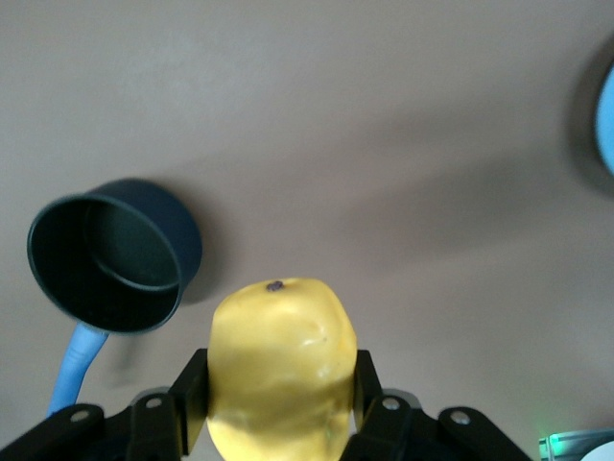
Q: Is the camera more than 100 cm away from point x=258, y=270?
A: nope
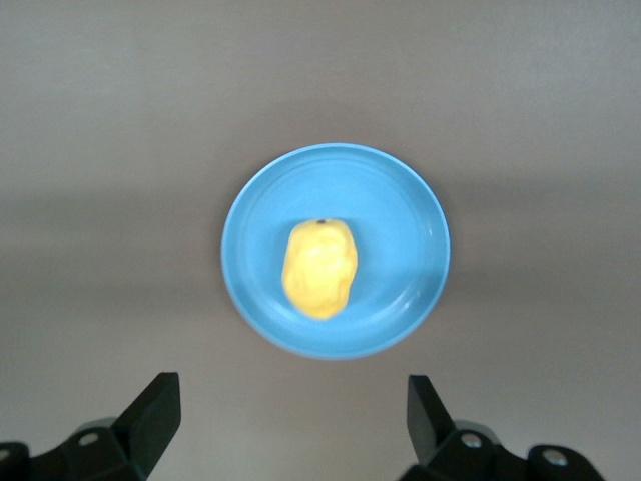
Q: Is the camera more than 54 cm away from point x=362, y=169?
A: nope
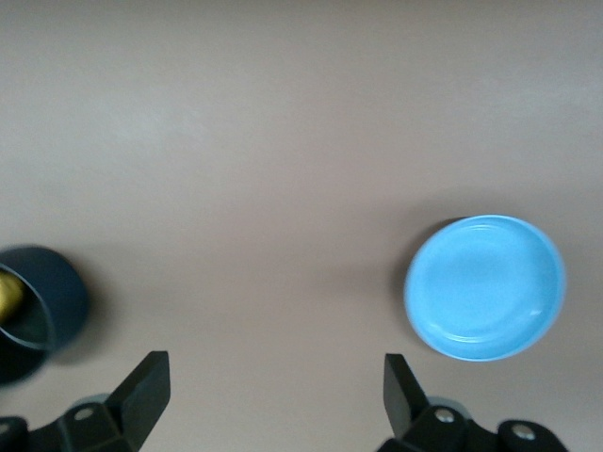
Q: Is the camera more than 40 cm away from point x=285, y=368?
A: yep
